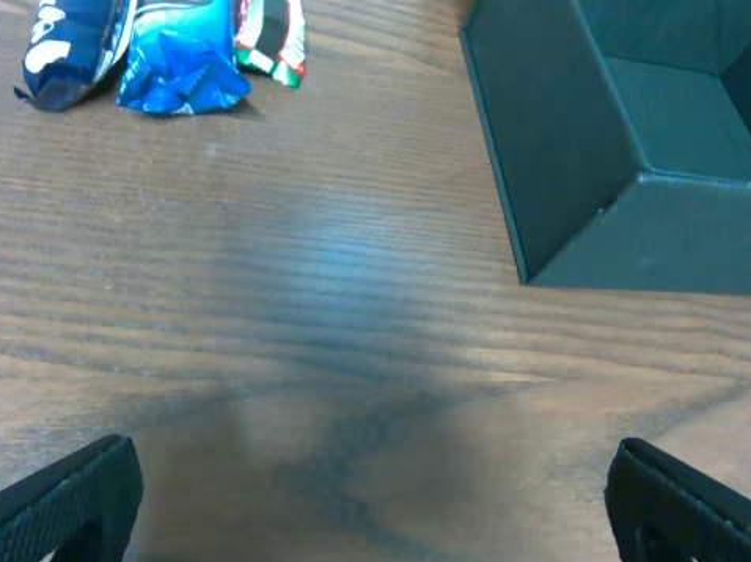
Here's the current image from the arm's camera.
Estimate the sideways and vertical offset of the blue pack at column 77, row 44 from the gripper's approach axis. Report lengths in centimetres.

Left by 11.8 centimetres, then up by 6.9 centimetres

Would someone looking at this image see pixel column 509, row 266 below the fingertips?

No

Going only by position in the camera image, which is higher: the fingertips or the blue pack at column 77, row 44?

The blue pack at column 77, row 44

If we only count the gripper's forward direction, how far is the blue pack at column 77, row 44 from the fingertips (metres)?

About 0.155 metres

